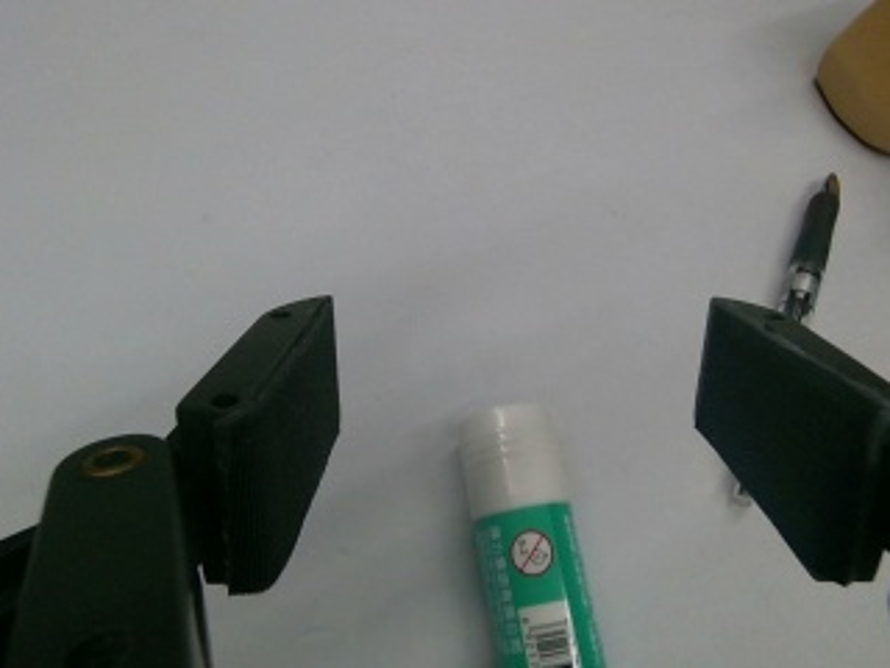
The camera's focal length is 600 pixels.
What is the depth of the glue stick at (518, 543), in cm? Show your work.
Actual size ≈ 2.4 cm
Opposite edges: (476, 552), (574, 532)
Size in pixels = √((574 − 476)² + (552 − 532)²) = 100 px
Depth = focal length × actual size / size in pixels = 600 × 2.4 / 100 = 14.4 cm
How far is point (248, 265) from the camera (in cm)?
17.9
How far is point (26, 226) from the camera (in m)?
0.169
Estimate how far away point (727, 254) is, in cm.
22.2
